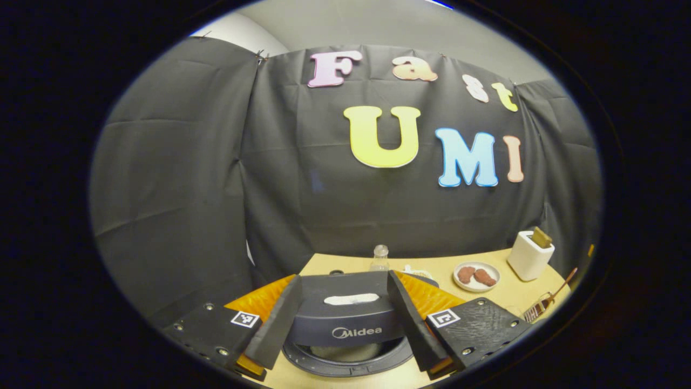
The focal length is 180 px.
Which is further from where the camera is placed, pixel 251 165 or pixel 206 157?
pixel 251 165

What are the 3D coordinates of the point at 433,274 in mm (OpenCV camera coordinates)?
(336, 344, 536)

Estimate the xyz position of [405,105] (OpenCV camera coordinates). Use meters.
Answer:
(0.285, -0.497, 0.693)

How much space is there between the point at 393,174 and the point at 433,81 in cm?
67.5

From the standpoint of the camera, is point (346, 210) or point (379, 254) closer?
point (379, 254)

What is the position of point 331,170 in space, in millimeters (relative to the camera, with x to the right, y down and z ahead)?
(-64, -124, 745)

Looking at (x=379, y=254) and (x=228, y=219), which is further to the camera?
(x=228, y=219)

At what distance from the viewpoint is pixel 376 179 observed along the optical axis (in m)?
0.74

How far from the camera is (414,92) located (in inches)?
26.79

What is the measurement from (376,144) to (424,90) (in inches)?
18.29

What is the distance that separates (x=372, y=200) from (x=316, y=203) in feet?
0.84

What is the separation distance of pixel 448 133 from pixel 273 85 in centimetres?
100.0

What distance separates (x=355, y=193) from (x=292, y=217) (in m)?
0.33

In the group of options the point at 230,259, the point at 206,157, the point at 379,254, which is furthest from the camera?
the point at 230,259

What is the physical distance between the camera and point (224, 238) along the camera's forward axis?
0.65 metres

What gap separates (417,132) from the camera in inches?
27.70

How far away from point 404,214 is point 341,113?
60.9cm

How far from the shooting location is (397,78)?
2.239 ft

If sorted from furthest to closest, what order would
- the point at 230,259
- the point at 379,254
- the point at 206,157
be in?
the point at 230,259
the point at 206,157
the point at 379,254

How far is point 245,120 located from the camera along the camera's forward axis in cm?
75.7

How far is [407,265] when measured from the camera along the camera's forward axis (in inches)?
24.26

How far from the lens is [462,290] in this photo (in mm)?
397

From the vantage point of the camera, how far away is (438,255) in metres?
0.76
